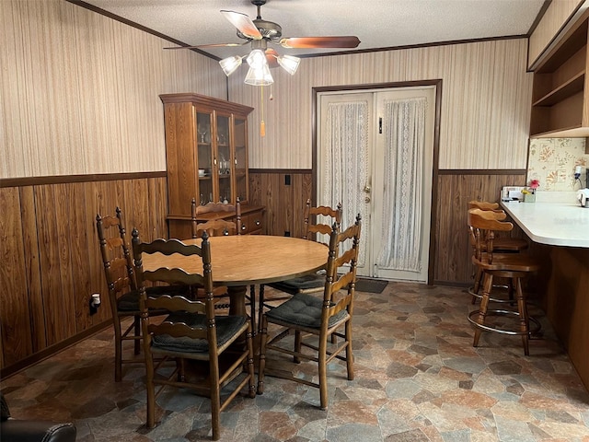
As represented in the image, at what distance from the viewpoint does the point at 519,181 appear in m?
4.32

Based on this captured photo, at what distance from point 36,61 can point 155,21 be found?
3.80ft

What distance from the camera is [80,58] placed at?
323 centimetres

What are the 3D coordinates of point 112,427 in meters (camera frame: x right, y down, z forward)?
(-0.94, 1.07, 2.24)

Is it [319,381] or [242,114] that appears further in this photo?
[242,114]

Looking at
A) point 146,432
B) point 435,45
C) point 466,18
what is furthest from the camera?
point 435,45

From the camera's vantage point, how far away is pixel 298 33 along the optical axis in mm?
4082

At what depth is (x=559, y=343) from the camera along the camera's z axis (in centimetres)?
314

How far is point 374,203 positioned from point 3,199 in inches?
138

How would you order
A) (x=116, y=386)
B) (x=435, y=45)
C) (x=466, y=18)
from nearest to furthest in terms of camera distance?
(x=116, y=386)
(x=466, y=18)
(x=435, y=45)

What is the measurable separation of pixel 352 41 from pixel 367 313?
2.25 meters

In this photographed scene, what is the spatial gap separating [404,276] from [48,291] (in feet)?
11.4

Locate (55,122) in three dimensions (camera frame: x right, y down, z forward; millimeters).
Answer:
(-1674, -693, 3037)

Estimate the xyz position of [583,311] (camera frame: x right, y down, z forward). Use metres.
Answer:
(1.77, 0.55, 2.65)

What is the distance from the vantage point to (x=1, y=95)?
2.66m

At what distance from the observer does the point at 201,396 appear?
2533 mm

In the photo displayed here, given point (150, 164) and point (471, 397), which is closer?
point (471, 397)

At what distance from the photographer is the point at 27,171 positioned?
2.84 m

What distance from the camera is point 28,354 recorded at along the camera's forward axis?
9.55 feet

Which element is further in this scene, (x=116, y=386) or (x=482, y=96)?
(x=482, y=96)

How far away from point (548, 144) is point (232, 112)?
10.5 feet

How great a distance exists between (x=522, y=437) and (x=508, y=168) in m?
2.89

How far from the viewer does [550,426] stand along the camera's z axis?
2.22m
